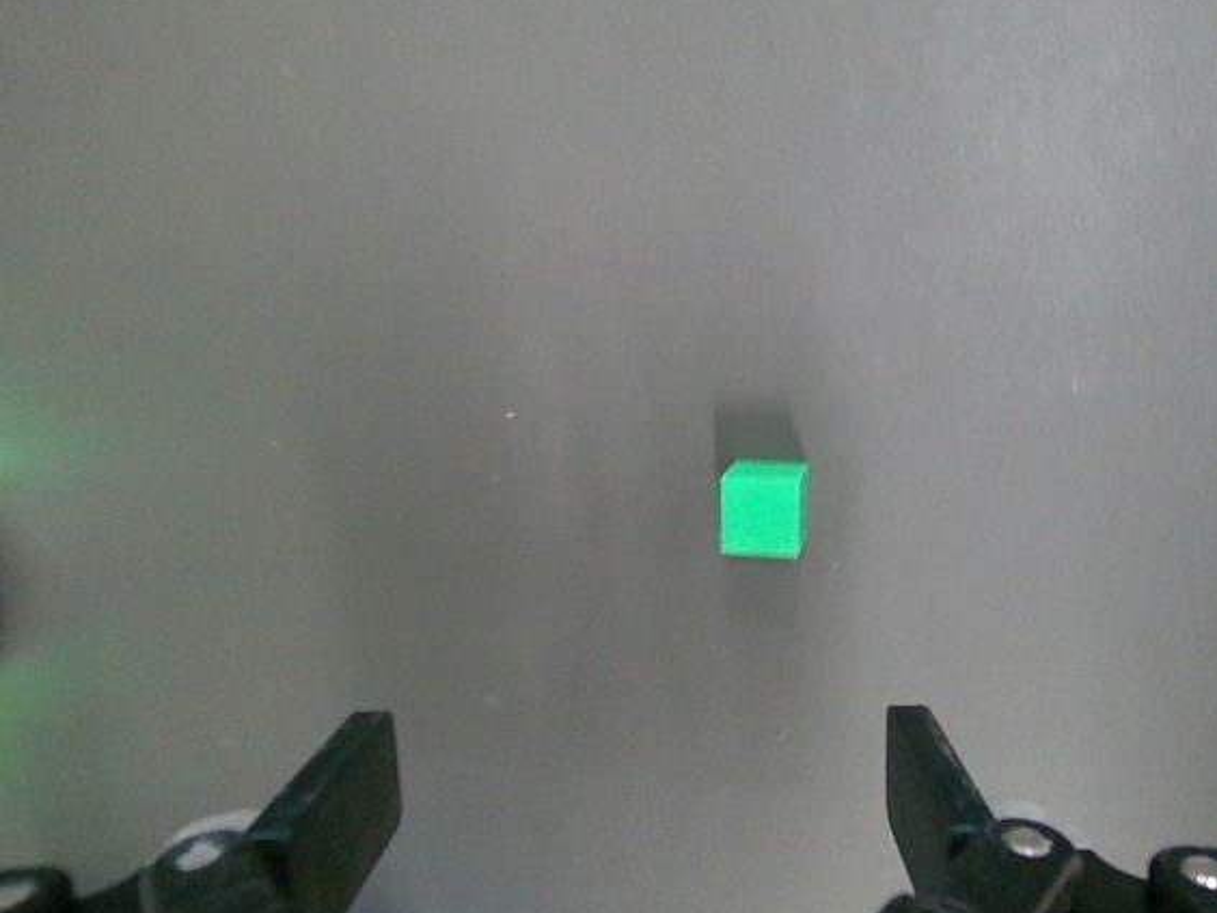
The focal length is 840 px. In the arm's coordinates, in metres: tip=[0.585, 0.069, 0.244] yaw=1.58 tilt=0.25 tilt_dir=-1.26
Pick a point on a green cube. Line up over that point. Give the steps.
Green cube: at (764, 493)
Going straight down, the gripper lands at: (789, 509)
Offset right in the image ≈ -0.011 m
Offset up in the image ≈ 0.007 m
Image right, in the arm's axes = (cos(yaw), sin(yaw)) = (cos(1.58), sin(1.58)) = (-0.009, 1.000)
Image up, in the arm's axes = (-sin(yaw), cos(yaw)) = (-1.000, -0.009)
Move = offset right × image right + offset up × image up = -0.011 × (-0.009, 1.000) + 0.007 × (-1.000, -0.009) = (-0.007, -0.011) m
Goal = tip + move = (0.585, 0.069) + (-0.007, -0.011) = (0.578, 0.058) m
Length of the move = √((-0.007)² + (-0.011)²) = 0.013 m
Lined up to begin with (within 0.02 m)? 0.013 < 0.02, so yes
